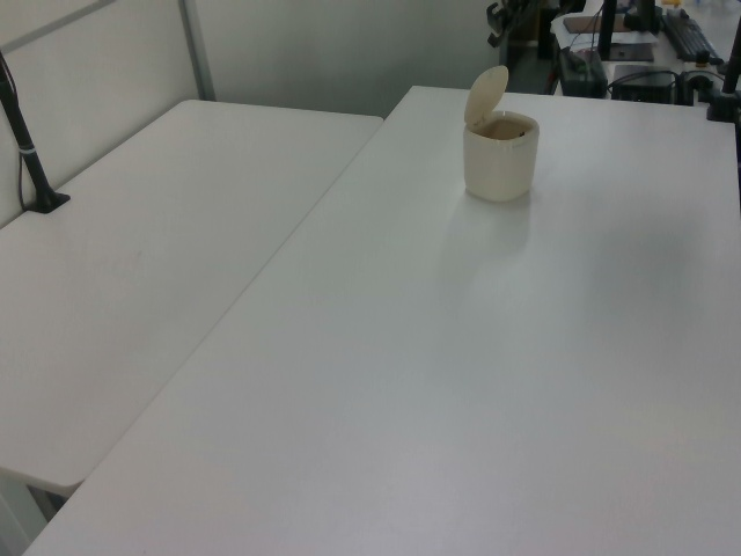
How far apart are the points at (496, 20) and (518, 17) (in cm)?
6.6
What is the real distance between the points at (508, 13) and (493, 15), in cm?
3.1
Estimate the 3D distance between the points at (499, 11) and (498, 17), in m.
0.013
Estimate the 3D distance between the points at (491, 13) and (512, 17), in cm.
4.7
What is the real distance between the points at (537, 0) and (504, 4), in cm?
5.7
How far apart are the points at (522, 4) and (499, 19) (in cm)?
5.6
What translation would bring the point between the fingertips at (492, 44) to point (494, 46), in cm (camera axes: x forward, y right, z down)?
-0.9, 0.3, 0.7
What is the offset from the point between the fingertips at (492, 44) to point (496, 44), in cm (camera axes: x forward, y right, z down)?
-1.3, 0.4, 0.4
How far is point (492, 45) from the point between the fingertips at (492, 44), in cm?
1.5
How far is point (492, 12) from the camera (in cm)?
122.6
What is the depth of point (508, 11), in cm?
122.8
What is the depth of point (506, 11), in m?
1.228
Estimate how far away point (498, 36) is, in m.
1.298
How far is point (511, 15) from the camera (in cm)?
124.8
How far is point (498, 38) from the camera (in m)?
1.306
